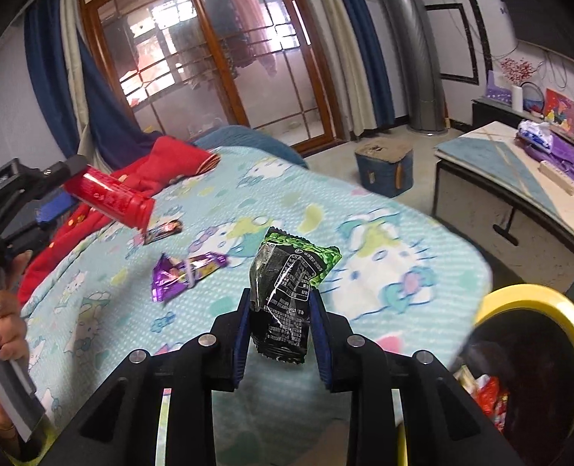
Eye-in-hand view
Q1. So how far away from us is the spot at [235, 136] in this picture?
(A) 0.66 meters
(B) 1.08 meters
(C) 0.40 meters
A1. (B) 1.08 meters

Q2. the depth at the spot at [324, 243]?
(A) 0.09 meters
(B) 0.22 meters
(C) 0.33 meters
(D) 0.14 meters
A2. (B) 0.22 meters

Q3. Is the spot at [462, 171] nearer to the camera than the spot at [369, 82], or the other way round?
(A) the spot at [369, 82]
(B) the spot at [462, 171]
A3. (B) the spot at [462, 171]

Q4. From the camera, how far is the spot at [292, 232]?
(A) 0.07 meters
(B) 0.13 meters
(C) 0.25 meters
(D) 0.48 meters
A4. (C) 0.25 meters

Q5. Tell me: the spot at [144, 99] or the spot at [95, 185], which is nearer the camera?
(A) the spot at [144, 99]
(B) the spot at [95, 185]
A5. (B) the spot at [95, 185]

